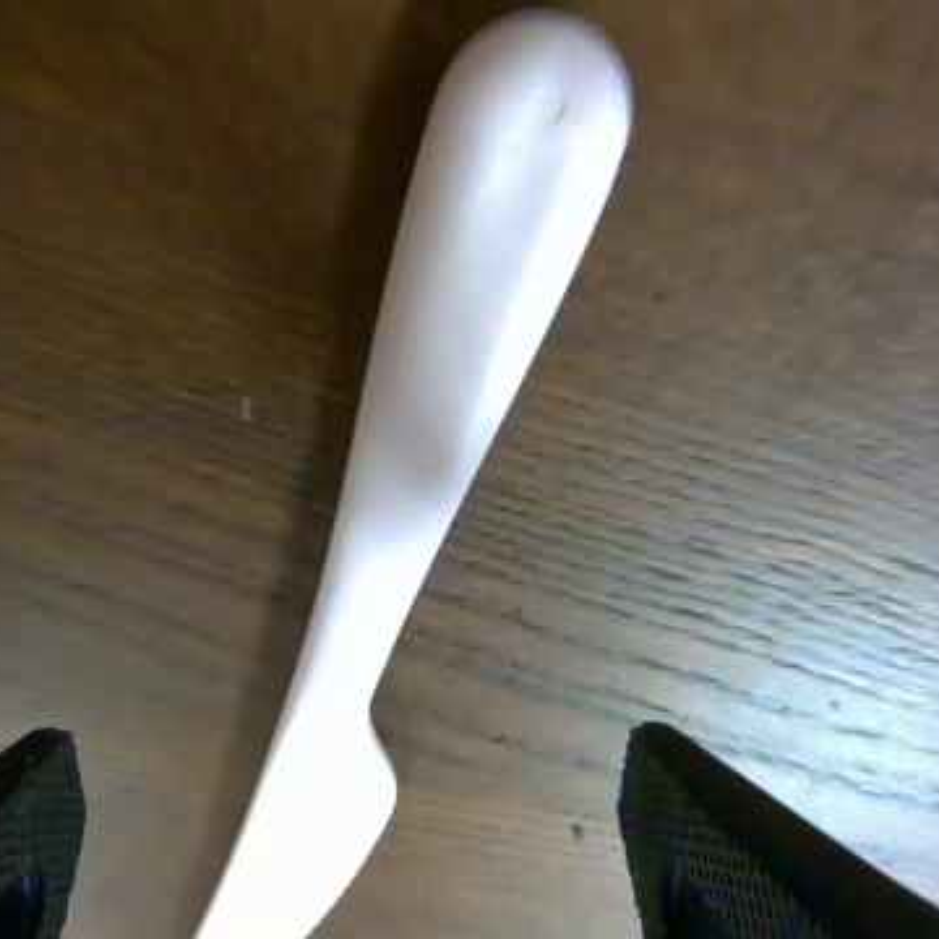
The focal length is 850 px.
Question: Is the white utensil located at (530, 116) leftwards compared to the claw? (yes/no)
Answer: No.

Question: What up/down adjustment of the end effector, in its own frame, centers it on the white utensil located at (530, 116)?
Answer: 67 mm up.

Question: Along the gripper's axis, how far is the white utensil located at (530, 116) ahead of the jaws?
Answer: 28 mm.

